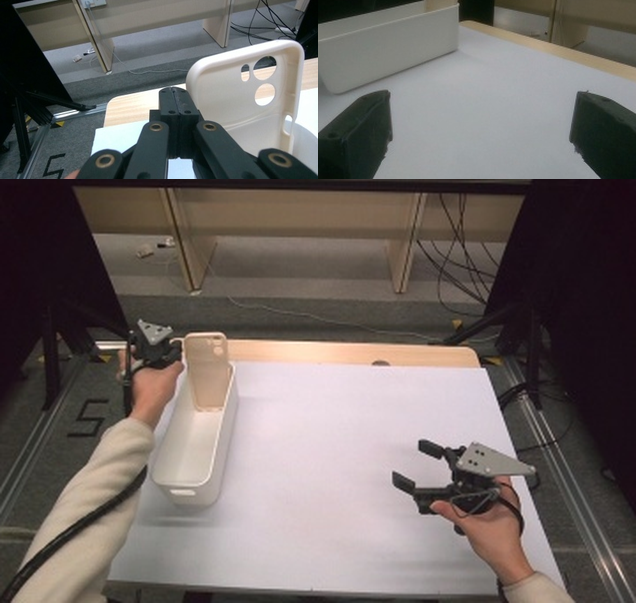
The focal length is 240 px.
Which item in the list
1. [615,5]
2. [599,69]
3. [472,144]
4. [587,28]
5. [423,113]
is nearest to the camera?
[472,144]

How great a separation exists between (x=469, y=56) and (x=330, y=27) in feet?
0.853

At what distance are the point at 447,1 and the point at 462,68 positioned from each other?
5.86 inches

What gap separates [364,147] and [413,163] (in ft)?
0.637

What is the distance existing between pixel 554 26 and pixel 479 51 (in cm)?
146.0

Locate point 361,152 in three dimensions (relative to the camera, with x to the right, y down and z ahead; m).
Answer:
(-0.035, 0.019, 0.069)

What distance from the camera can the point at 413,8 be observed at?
19.51 inches

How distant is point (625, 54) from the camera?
199.1 centimetres

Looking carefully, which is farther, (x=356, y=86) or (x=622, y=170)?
(x=356, y=86)

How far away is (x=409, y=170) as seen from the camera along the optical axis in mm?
243

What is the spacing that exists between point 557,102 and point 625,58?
1924 mm

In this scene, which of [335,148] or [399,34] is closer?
[335,148]

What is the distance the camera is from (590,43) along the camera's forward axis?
2.155 metres

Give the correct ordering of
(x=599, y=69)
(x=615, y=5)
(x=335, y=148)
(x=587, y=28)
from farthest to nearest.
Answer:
(x=587, y=28) → (x=615, y=5) → (x=599, y=69) → (x=335, y=148)

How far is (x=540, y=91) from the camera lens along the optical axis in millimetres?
365

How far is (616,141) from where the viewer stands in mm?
80

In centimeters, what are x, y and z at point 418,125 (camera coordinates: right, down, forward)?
(-7.7, 4.7, 30.3)

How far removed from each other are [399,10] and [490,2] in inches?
43.18

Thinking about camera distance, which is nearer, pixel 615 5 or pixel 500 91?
pixel 500 91

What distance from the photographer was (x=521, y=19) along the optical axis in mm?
2588

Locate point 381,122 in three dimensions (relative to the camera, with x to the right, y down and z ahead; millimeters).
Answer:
(-35, 12, 83)

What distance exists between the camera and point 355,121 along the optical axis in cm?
6.7

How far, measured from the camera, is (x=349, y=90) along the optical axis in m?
0.379
